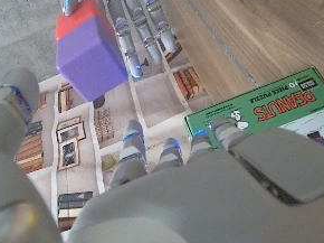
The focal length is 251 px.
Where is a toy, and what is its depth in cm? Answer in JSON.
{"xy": [89, 53], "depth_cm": 18.6}
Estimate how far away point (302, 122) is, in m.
0.251
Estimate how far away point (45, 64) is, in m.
1.062
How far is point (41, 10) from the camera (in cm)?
92.1
